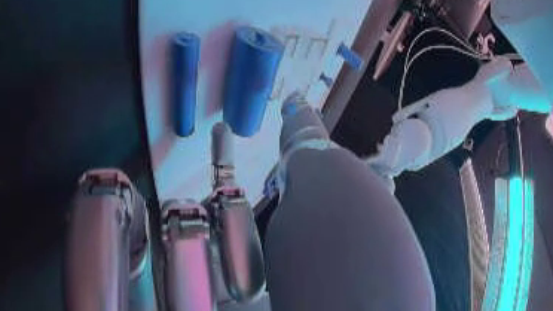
Is the breadth of the blue cylinder near (256, 54) smaller than 2 cm? Answer: no
Checking: how far is the blue cylinder near (256, 54) from my camera right now in cm? Answer: 11.3 cm
